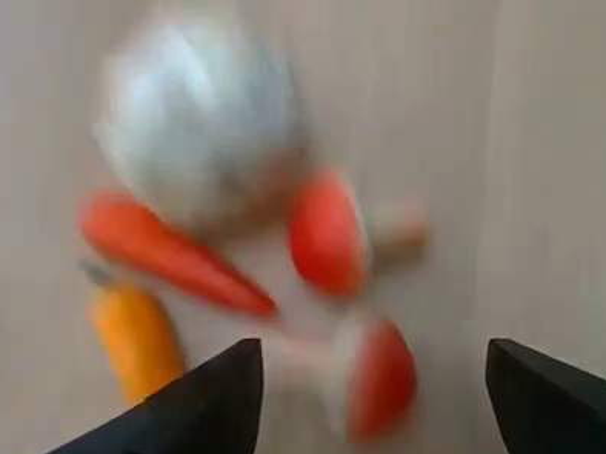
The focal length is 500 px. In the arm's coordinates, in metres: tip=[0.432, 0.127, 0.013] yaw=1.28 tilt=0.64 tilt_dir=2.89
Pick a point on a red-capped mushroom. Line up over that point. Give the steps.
Red-capped mushroom: at (369, 377)
Going straight down, the gripper lands at: (379, 371)
Gap right in the image ~ -0.002 m
Gap up in the image ~ -0.001 m
Image right, in the arm's axes = (cos(yaw), sin(yaw)) = (cos(1.28), sin(1.28)) = (0.287, 0.958)
Image up, in the arm's axes = (-sin(yaw), cos(yaw)) = (-0.958, 0.287)
Move = gap right * image right + gap up * image up = -0.002 * (0.287, 0.958) + (-0.001) * (-0.958, 0.287) = (0.000, -0.002) m
Target = tip + move = (0.432, 0.127) + (0.000, -0.002) = (0.432, 0.125) m
Distance to move = sqrt(0.000**2 + (-0.002)**2) = 0.002 m
Lined up before moving (within 0.02 m)? 0.002 < 0.02, so yes
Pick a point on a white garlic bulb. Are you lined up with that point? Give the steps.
White garlic bulb: at (200, 120)
Going straight down, the gripper lands at: (379, 371)
Gap right in the image ~ -0.036 m
Gap up in the image ~ 0.047 m
Image right, in the arm's axes = (cos(yaw), sin(yaw)) = (cos(1.28), sin(1.28)) = (0.287, 0.958)
Image up, in the arm's axes = (-sin(yaw), cos(yaw)) = (-0.958, 0.287)
Move = gap right * image right + gap up * image up = -0.036 * (0.287, 0.958) + 0.047 * (-0.958, 0.287) = (-0.055, -0.021) m
Target = tip + move = (0.432, 0.127) + (-0.055, -0.021) = (0.377, 0.106) m
Distance to move = sqrt((-0.055)**2 + (-0.021)**2) = 0.059 m
Lined up (within 0.02 m)? 0.059 >= 0.02, so no
